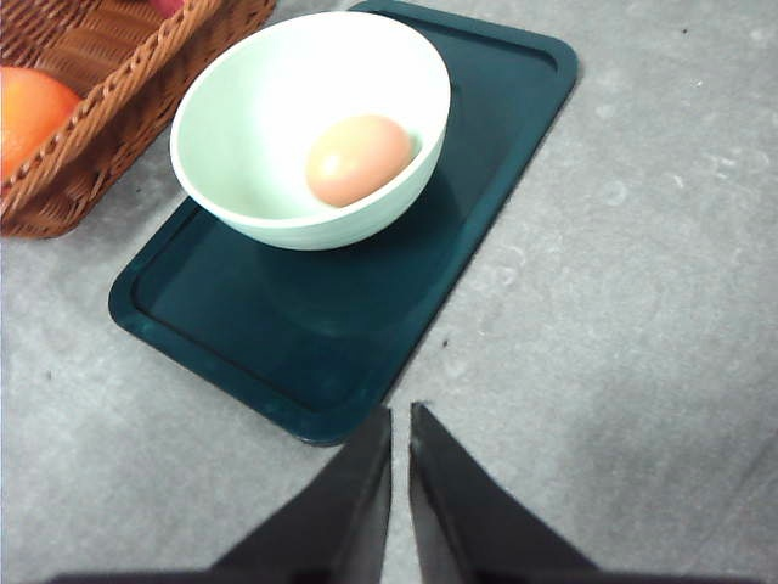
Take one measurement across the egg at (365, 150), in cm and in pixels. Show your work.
Actual span ≈ 5.4 cm
Endpoints: (310, 187), (400, 127)
Span in pixels = sqrt((400 - 310)^2 + (187 - 127)^2) = 108 px
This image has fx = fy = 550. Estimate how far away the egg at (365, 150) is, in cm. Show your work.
Distance = focal length * actual span / span in pixels = 550 * 5.4 / 108 = 27.5 cm
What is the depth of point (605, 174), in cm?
28.8
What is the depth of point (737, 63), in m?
0.308
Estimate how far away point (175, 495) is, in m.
0.245
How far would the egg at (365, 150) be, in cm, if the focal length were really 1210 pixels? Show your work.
Distance = focal length * actual span / span in pixels = 1210 * 5.4 / 108 = 60.5 cm
